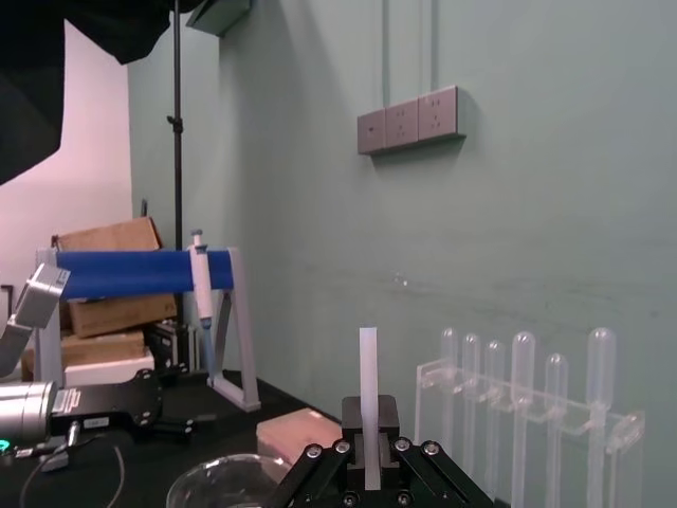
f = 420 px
> the depth at pixel (224, 492)? (Unit: inches)
It's about 12.7 inches away.
> Estimate how far from the lens pixel (191, 453) is. (Unit: inches)
22.1 inches or so.
> Which of pixel (598, 138) or pixel (444, 18) is the shorter distance from the camera?
Pixel (598, 138) is nearer the lens.
> Distance of pixel (284, 104) from the lens? (Unit: inches)
Roughly 48.1 inches.
